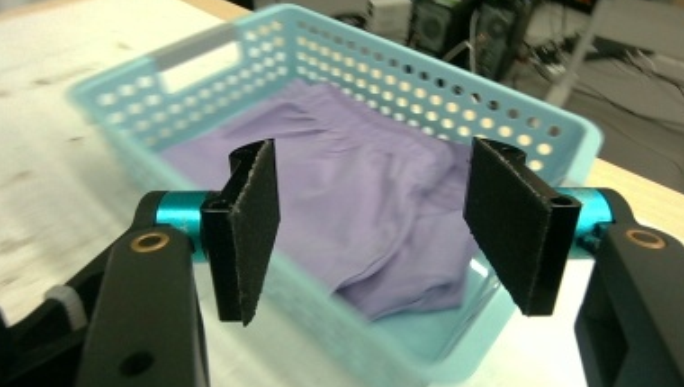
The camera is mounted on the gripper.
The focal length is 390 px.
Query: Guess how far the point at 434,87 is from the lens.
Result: about 32.3 cm
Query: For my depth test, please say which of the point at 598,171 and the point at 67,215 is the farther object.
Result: the point at 598,171
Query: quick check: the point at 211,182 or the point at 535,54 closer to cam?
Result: the point at 211,182
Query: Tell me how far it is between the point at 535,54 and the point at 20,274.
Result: about 196.3 cm
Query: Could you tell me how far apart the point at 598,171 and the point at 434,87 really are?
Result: about 18.4 cm
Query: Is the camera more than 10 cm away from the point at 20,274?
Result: yep
